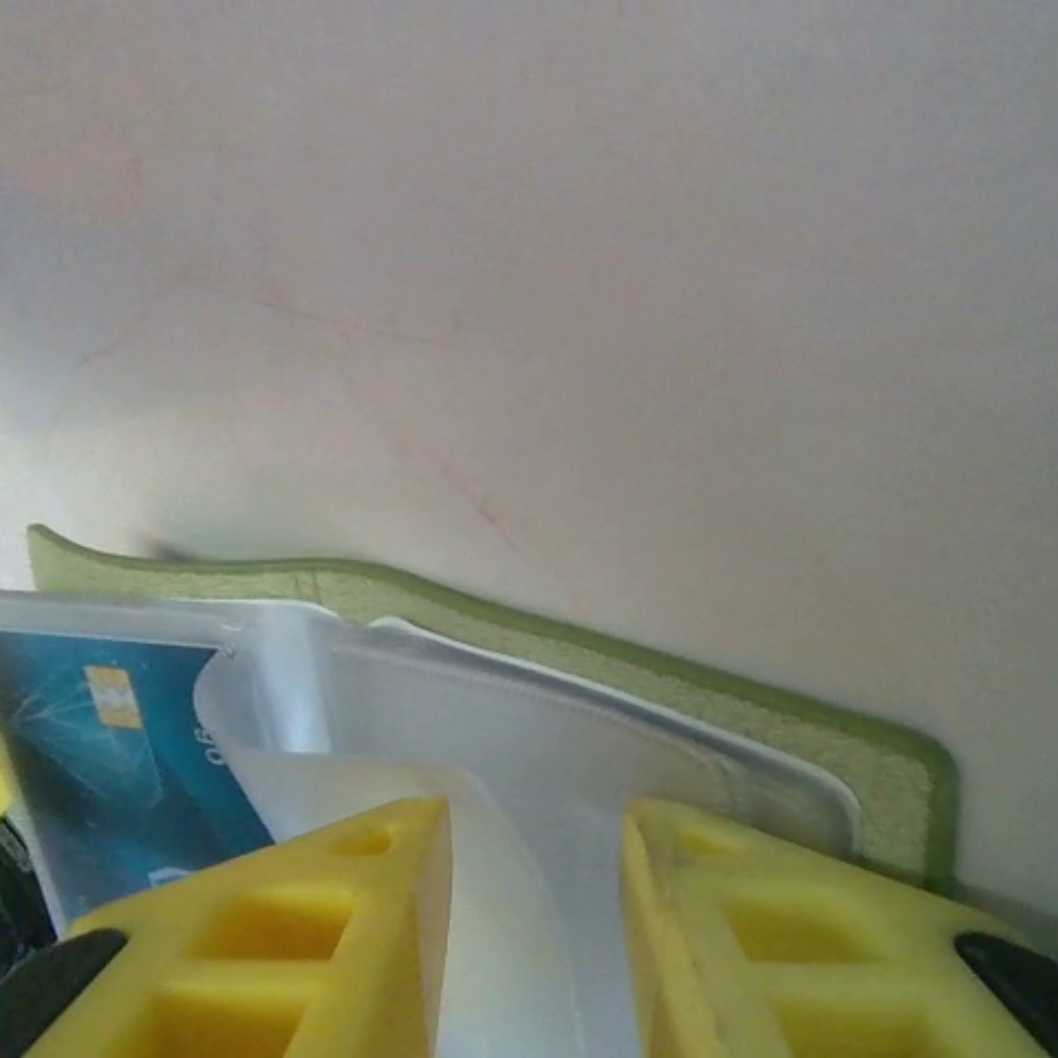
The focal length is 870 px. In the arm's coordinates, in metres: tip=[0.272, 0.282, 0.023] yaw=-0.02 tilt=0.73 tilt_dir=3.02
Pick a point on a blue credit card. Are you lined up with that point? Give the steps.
Blue credit card: pixel (135, 803)
Where the gripper would land, going straight down: (600, 793)
Offset right in the image ≈ -0.075 m
Offset up in the image ≈ -0.030 m
Image right, in the arm's axes = (cos(yaw), sin(yaw)) = (cos(-0.02), sin(-0.02)) = (1.000, -0.020)
Image up, in the arm's axes = (-sin(yaw), cos(yaw)) = (0.020, 1.000)
Move = offset right * image right + offset up * image up = -0.075 * (1.000, -0.020) + (-0.030) * (0.020, 1.000) = (-0.076, -0.028) m
Goal = tip + move = (0.272, 0.282) + (-0.076, -0.028) = (0.196, 0.254) m
Distance to move = sqrt((-0.076)^2 + (-0.028)^2) = 0.081 m
Lined up (within 0.02 m)? 0.081 >= 0.02, so no
